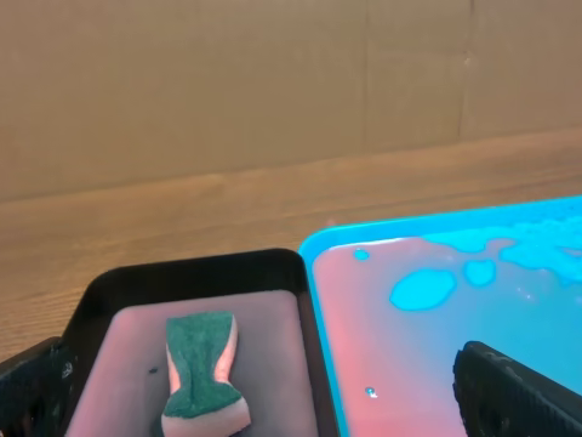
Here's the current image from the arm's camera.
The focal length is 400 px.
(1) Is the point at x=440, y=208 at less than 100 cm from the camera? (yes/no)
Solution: yes
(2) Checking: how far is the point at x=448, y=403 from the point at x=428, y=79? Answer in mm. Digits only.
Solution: 471
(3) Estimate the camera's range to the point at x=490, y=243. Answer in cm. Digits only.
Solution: 39.7
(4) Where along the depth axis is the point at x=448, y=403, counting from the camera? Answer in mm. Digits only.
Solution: 256
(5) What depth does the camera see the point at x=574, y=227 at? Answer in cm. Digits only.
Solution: 40.7
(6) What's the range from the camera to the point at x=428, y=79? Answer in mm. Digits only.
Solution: 587
